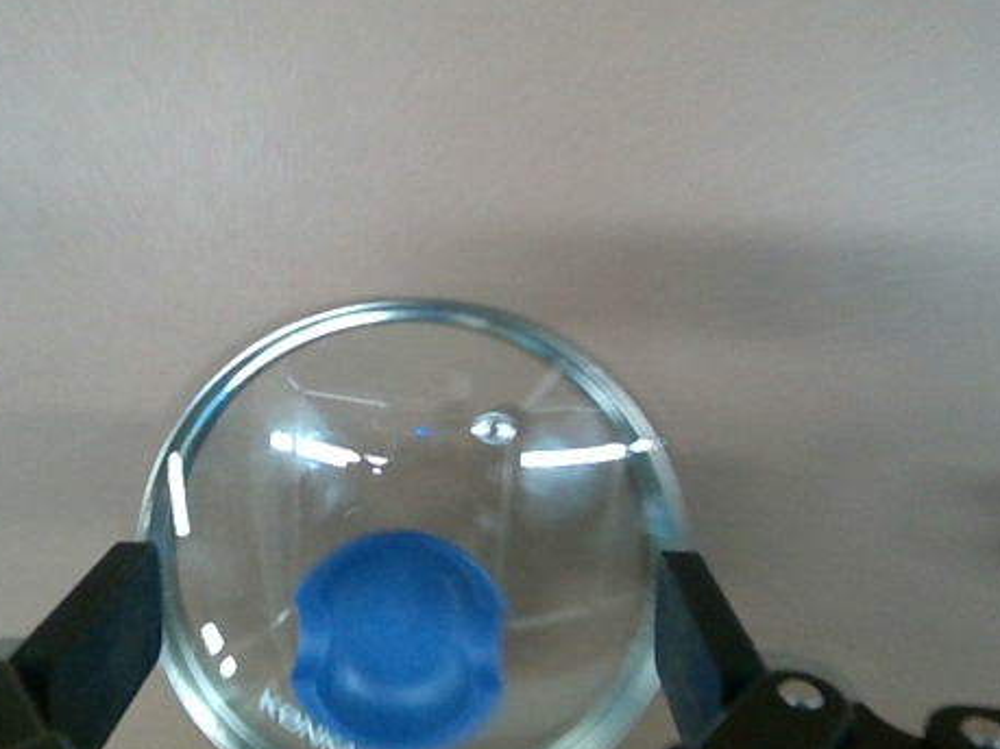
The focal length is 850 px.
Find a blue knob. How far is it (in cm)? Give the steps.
Position in the image: (404, 641)
Edge pixels: (298, 640), (502, 646)
Span in pixels = sqrt((502 - 298)**2 + (646 - 640)**2) = 204 px
Real span ~ 5.3 cm
Depth = focal length * real span / span in pixels = 850 * 5.3 / 204 = 22.1 cm
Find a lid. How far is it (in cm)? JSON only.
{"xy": [412, 399], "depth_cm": 26.3}
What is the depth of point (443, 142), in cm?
25.8
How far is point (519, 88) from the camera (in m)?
0.256
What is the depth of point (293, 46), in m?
0.255
